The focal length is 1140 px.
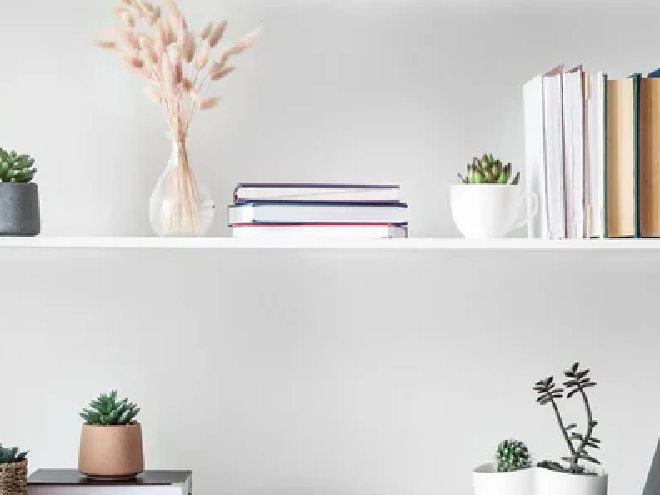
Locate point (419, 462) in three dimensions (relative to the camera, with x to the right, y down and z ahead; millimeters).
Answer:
(149, 360, 1911)

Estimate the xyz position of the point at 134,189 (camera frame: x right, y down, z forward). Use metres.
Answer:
(-0.33, -0.10, 1.91)

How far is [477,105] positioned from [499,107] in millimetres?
36

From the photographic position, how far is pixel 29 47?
191 centimetres

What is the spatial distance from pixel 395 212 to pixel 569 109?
28cm

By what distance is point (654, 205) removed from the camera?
5.33ft

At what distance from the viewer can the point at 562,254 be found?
193cm

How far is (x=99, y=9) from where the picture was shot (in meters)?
1.92

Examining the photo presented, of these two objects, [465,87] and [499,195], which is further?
[465,87]

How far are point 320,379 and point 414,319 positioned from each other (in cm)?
19

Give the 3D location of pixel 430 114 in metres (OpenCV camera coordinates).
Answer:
(0.17, -0.22, 1.93)

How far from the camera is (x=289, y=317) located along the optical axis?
1.91m

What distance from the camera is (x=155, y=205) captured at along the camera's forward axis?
166 cm

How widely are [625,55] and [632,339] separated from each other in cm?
47

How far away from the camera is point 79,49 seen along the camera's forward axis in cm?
191

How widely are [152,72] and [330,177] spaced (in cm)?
39

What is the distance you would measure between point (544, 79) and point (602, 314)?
0.48 m

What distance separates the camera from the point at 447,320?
192cm

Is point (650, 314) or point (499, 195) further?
point (650, 314)

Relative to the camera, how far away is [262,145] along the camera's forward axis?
192cm
